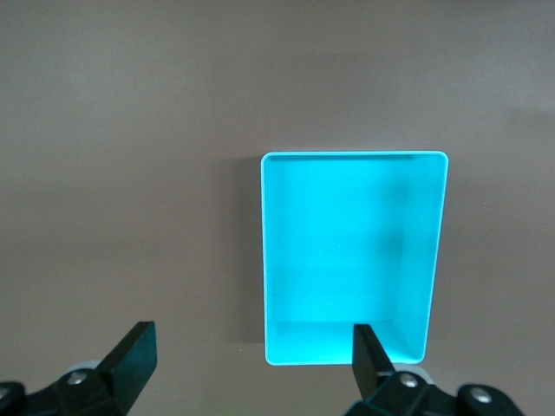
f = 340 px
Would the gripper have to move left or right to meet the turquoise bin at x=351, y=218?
Right.

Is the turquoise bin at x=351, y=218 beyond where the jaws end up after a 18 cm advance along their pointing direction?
Yes.

